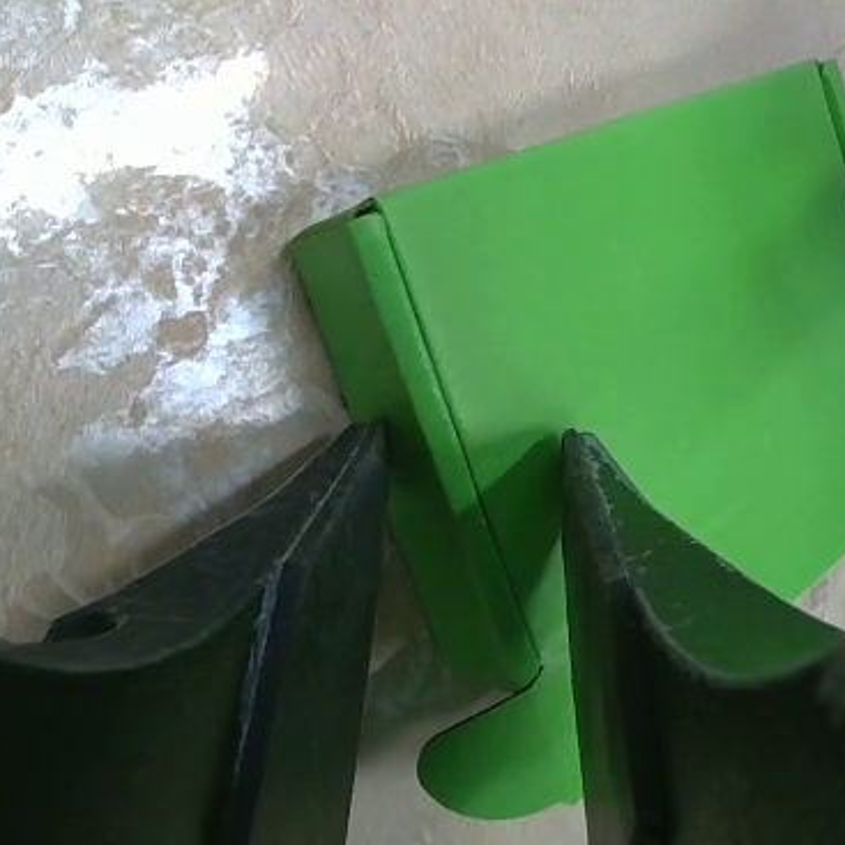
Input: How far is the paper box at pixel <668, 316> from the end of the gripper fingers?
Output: Approximately 0.046 metres.
